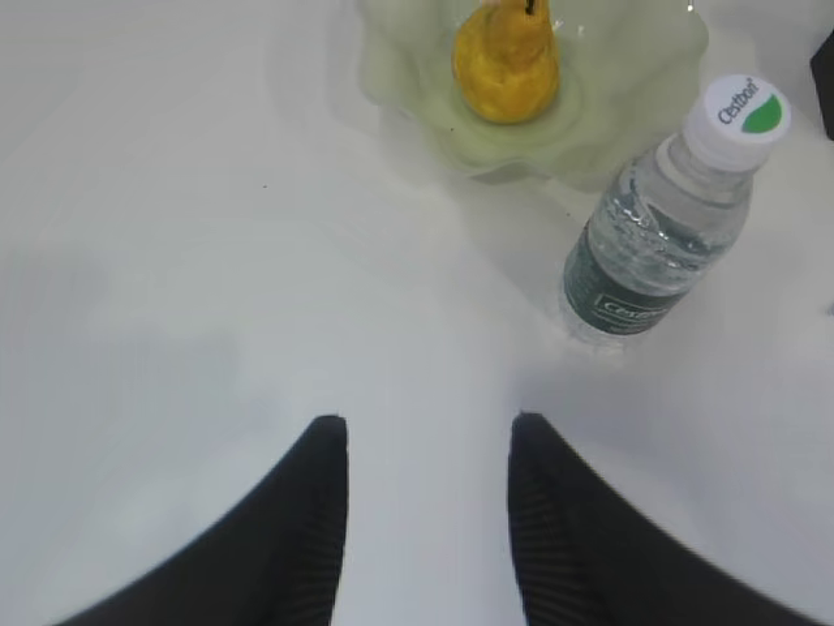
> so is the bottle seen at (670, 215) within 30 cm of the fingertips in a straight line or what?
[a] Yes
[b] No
a
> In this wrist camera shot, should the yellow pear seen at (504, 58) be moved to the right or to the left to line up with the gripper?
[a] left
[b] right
a
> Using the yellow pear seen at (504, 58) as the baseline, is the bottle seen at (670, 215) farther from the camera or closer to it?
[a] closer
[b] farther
a
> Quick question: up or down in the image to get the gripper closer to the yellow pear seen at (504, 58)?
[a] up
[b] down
a
